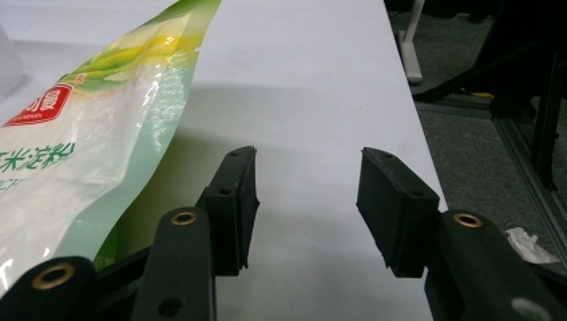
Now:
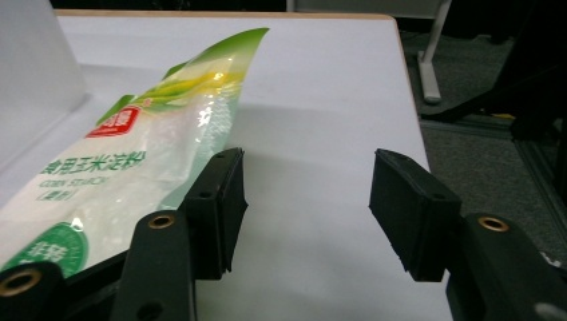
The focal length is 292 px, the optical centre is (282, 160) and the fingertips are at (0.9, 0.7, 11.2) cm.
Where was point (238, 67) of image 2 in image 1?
[194, 29]
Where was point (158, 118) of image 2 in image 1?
[93, 98]
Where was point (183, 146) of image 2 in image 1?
[122, 134]
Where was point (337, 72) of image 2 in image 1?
[320, 46]
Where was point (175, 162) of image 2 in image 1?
[110, 157]
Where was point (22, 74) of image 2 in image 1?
out of view
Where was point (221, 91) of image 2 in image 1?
[171, 60]
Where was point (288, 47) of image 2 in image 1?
[263, 18]
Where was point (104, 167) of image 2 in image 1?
[21, 166]
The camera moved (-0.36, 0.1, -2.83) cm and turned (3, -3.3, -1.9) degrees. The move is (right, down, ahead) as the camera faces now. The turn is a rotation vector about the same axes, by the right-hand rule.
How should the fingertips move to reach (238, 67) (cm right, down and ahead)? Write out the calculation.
Same point in image 1: (194, 29)
Lens distortion: small
With the camera's turn undone = (194, 29) rotated by (-3, 3.3, 1.9) degrees = (218, 46)
Disparity in y = 46 - 67 = -21 px
Pixels from centre = 46 - 160 = -114 px
Depth = (focal length * move down - pixels from centre * move ahead) / disparity = (292 * 0.1 - (-114) * (-2.83)) / (-21) = (29.2 - 322.62) / (-21) = -293.42 / (-21) = 14.0 cm
Right of the camera = (x - centre x) * depth / focal length = (238 - 282) * 14.0 / 292 = -2.1 cm
Down from the camera = (y - centre y) * depth / focal length = (67 - 160) * 14.0 / 292 = -4.5 cm
From the fingertips = (right, down, depth) - fingertips = (-2.1, -4.5, 14.0) - (0.9, 0.7, 11.2) = (-3.0, -5.2, 2.8) cm
If I closed now, would that point be between the fingertips? no
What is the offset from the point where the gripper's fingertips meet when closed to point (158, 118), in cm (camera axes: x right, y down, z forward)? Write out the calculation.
Same point in image 1: (93, 98)
Lens distortion: small
With the camera's turn undone = (93, 98) rotated by (-3, 3.3, 1.9) degrees = (120, 110)
Disparity in x = 120 - 158 = -38 px
Pixels from centre = 120 - 282 = -162 px
Depth = (focal length * move right - pixels from centre * move ahead) / disparity = (292 * (-0.36) - (-162) * (-2.83)) / (-38) = (-105.12 - 458.46) / (-38) = -563.58 / (-38) = 14.8 cm
Right of the camera = (x - centre x) * depth / focal length = (158 - 282) * 14.8 / 292 = -6.3 cm
Down from the camera = (y - centre y) * depth / focal length = (118 - 160) * 14.8 / 292 = -2.1 cm
From the fingertips = (right, down, depth) - fingertips = (-6.3, -2.1, 14.8) - (0.9, 0.7, 11.2) = (-7.2, -2.8, 3.6) cm
If I closed now, would that point be between the fingertips? no
